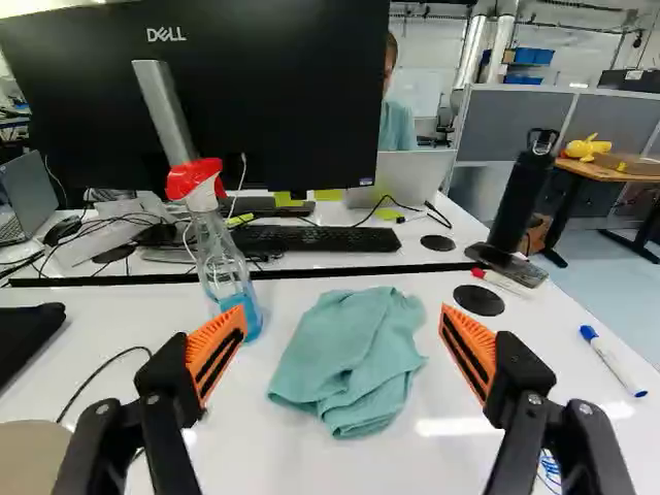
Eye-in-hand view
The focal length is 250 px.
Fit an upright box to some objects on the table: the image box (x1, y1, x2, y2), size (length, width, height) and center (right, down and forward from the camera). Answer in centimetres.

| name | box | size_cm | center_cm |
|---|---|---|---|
| teal cloth | [268, 287, 426, 438] | [24.3, 18.4, 3.2] | [4.0, 14.2, 36.4] |

